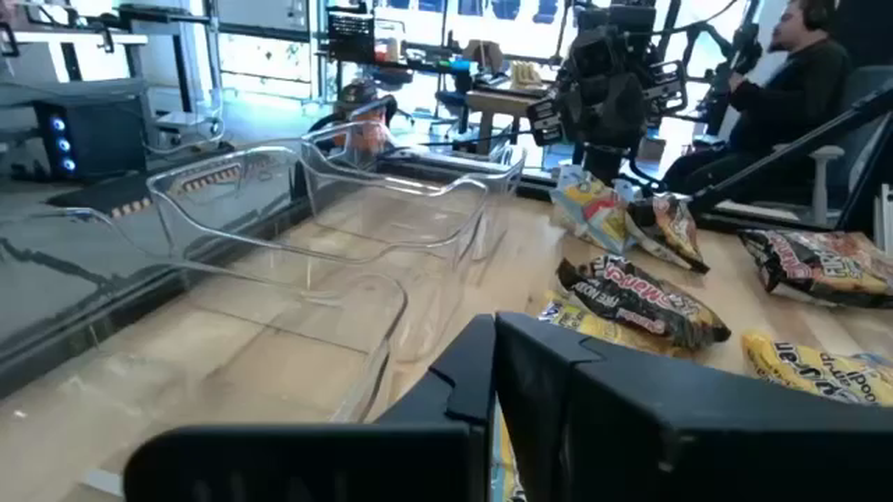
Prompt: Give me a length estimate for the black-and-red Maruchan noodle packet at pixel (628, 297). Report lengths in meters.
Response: 0.148 meters

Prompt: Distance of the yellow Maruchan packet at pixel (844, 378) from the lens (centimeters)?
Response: 30.6 centimeters

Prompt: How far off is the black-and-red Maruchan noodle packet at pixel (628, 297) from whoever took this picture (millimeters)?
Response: 396 millimeters

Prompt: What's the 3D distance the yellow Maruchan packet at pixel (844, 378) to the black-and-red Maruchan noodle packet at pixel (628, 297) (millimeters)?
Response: 153 millimeters

